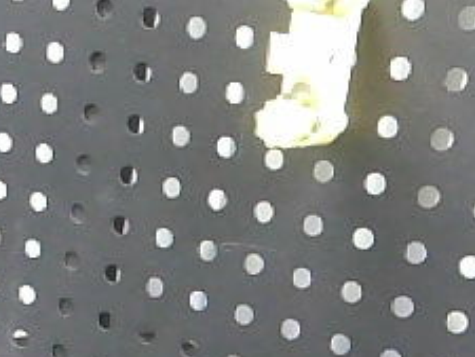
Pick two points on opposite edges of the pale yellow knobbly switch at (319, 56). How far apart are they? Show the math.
Actual size ≈ 2.4 cm
Edges: (269, 48), (356, 63)
Size in pixels = √((356 - 269)² + (63 - 48)²) = 88 px
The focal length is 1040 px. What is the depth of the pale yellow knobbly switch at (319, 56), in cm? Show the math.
Distance from the camera = focal length × actual size / size in pixels = 1040 × 2.4 / 88 = 28.4 cm
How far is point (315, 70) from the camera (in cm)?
27.4
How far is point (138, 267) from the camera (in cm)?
33.5
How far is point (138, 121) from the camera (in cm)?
33.1
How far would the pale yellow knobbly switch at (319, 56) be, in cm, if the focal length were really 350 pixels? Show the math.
Distance from the camera = focal length × actual size / size in pixels = 350 × 2.4 / 88 = 9.5 cm
